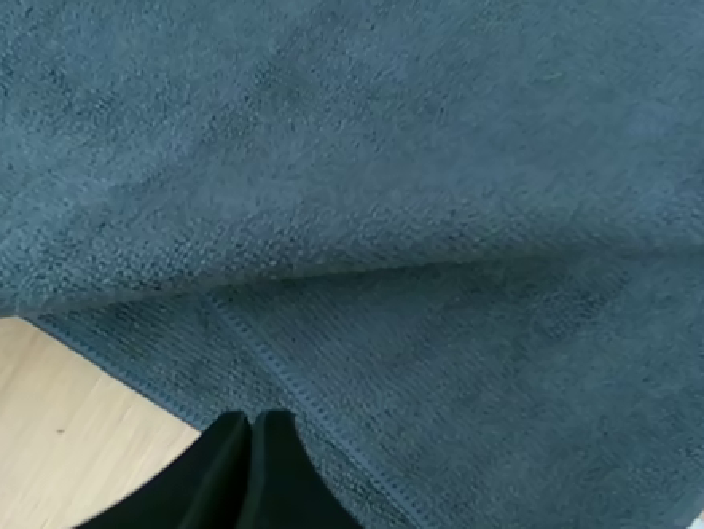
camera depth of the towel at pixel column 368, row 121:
19 cm
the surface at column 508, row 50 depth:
20 cm
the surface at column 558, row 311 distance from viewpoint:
19 cm
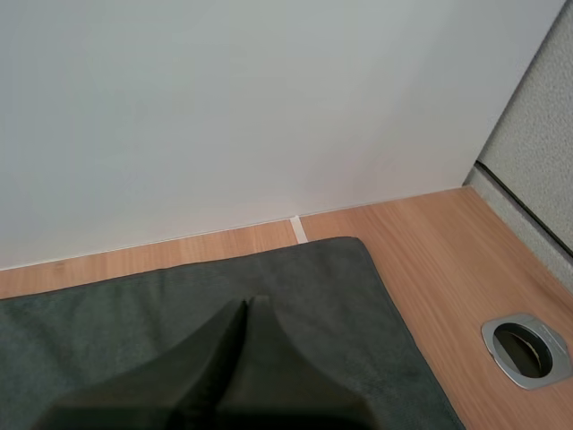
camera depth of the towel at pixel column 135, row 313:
37 cm
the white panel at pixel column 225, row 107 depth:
31 cm
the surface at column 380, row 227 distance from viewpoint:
48 cm
